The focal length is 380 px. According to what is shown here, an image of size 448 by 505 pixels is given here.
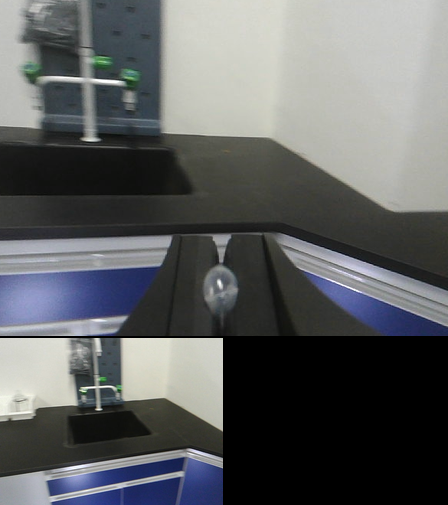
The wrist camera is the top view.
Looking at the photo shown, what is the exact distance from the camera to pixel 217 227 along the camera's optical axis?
0.736m

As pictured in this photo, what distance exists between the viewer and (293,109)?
134.1 centimetres

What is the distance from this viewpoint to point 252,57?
1.421m

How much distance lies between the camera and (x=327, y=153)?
3.705ft

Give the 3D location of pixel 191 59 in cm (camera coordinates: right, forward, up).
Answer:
(-12.0, 136.7, 39.3)

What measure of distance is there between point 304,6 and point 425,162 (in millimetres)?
683

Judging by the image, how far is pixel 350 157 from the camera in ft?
3.353

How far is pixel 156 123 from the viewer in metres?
1.370

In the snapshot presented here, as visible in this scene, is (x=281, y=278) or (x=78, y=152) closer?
(x=281, y=278)

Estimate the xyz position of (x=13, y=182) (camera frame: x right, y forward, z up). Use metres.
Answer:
(-0.598, 1.078, -0.041)

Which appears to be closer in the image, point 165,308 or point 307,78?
point 165,308

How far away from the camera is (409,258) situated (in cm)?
69.1

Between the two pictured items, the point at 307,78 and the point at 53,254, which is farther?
the point at 307,78

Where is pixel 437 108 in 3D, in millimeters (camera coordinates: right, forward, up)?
(463, 827, 130)

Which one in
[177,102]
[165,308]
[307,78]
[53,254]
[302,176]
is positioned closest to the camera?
[165,308]

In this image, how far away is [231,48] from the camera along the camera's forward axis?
139.2cm

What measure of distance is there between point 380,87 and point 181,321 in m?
0.938

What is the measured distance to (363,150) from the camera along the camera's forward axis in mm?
970

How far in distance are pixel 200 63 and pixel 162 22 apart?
199mm

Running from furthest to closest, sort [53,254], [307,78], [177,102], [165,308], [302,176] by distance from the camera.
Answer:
[177,102], [307,78], [302,176], [53,254], [165,308]

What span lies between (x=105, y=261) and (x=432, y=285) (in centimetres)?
58.8

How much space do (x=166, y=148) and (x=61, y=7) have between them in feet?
1.749

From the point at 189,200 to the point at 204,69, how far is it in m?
0.738
